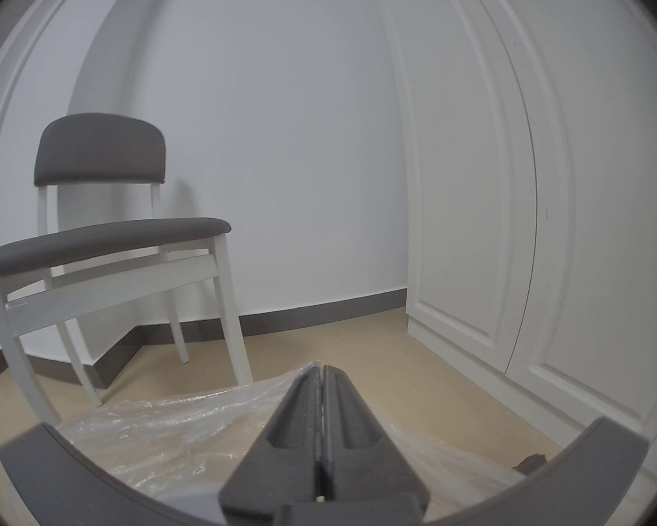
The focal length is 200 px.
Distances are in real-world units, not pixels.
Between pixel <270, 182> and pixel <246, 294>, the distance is 42.8 cm.
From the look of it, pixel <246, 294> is 72.9 cm from the camera.
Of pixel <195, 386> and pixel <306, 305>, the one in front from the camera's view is pixel <195, 386>.
